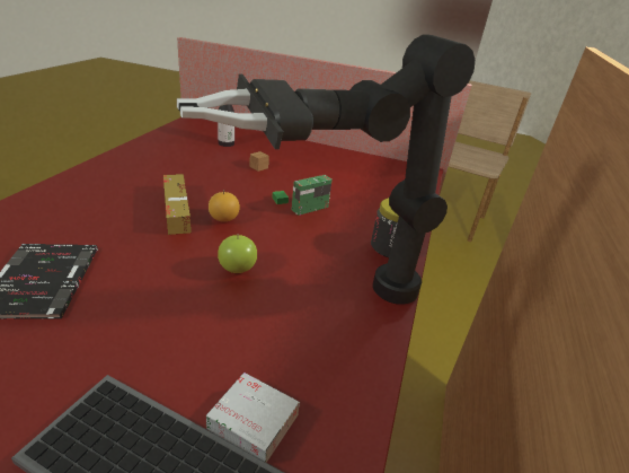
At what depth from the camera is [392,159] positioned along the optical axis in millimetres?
1337

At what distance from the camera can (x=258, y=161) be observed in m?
1.15

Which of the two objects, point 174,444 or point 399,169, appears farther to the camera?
point 399,169

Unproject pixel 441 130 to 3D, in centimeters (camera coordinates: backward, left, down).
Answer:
(-60.2, -17.4, -14.5)

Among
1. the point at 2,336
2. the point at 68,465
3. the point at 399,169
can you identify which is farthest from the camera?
the point at 399,169

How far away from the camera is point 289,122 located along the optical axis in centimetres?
48.0

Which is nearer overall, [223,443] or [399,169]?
[223,443]

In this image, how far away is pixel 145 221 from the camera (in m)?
0.90

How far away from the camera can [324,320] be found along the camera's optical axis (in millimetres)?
701

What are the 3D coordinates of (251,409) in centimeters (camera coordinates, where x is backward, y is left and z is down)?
(-51.5, 7.5, 20.8)

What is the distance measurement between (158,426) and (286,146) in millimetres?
990

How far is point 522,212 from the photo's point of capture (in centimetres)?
126.2

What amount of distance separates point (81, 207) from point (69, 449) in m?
0.59

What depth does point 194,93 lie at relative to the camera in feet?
4.75

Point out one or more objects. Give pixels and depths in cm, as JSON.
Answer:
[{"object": "keyboard", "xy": [153, 464], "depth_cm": 45.8}, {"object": "box", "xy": [176, 204], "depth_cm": 88.7}]

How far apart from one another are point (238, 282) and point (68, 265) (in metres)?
0.29

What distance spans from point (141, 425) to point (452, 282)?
2095 millimetres

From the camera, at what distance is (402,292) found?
736mm
